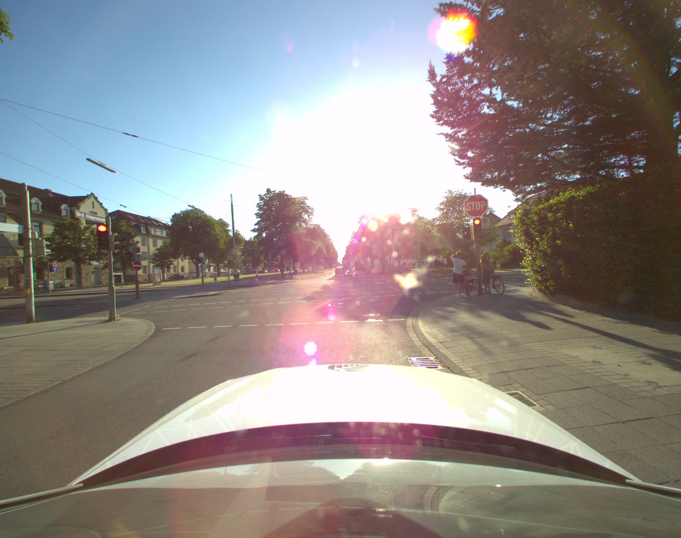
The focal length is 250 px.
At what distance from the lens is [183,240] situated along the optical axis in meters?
54.6

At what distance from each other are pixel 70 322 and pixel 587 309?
50.4 feet

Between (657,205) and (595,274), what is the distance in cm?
187

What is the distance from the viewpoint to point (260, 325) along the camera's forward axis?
7003 mm

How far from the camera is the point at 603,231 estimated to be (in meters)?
5.51

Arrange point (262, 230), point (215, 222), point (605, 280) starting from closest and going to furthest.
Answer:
point (605, 280)
point (262, 230)
point (215, 222)

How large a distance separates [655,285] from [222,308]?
41.3ft

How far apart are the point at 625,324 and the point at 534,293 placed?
4577 millimetres

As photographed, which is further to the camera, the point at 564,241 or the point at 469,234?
the point at 469,234

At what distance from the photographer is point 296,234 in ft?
125

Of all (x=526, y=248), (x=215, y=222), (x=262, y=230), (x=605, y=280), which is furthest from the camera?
(x=215, y=222)

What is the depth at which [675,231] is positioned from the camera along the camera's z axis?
14.4 feet

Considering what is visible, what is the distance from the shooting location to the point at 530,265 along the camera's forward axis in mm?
8761

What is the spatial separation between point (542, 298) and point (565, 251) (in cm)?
225

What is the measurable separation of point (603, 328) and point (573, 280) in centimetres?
235

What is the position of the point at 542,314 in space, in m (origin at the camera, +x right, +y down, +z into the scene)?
(4.82, 1.12, 6.22)

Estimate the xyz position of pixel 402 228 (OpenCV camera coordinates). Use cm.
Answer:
(731, -484, 3246)

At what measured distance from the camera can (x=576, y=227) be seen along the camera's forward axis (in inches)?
234

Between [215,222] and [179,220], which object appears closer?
[179,220]

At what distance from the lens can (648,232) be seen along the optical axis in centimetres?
476

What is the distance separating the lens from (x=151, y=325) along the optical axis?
732 cm

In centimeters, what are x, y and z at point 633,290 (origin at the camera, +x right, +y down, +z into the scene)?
(593, 47, 524)

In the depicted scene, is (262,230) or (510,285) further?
(262,230)
